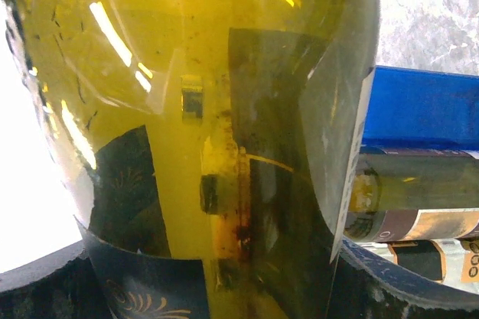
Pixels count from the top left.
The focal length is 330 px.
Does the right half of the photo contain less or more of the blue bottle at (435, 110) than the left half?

more

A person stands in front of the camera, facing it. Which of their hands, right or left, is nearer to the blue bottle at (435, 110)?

left

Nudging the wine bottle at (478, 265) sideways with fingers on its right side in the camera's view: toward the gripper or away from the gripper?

toward the gripper

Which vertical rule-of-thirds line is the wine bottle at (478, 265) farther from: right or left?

left

